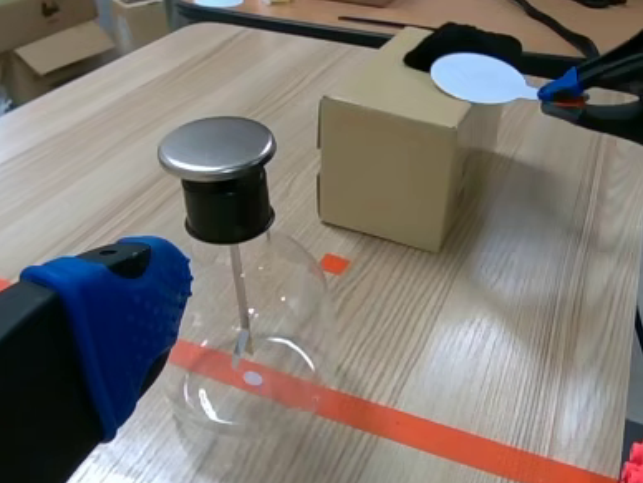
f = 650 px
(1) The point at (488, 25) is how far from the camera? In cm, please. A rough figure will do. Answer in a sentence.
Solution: From the viewpoint of this photo, the point at (488, 25) is 89 cm away.
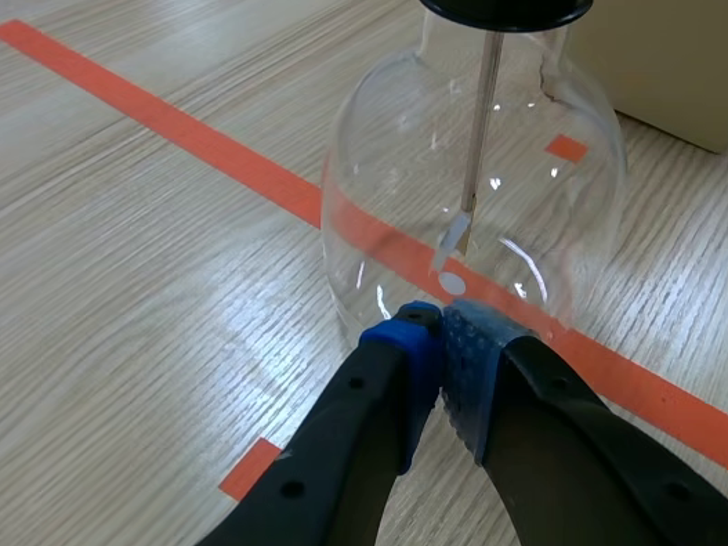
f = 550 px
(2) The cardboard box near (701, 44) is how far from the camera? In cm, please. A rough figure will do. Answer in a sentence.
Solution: From the viewpoint of this photo, the cardboard box near (701, 44) is 25 cm away.
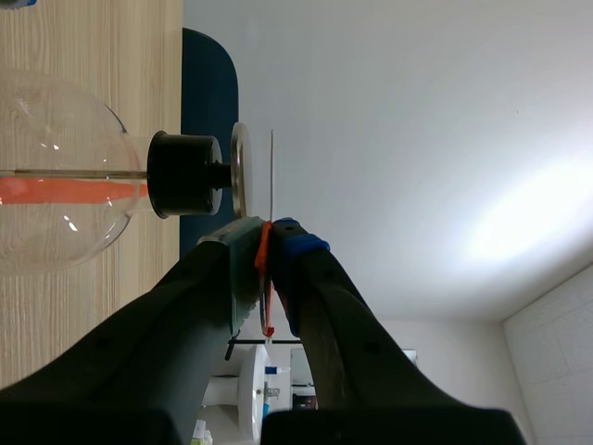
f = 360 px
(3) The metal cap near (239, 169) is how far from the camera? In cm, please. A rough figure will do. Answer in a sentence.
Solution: From the viewpoint of this photo, the metal cap near (239, 169) is 15 cm away.
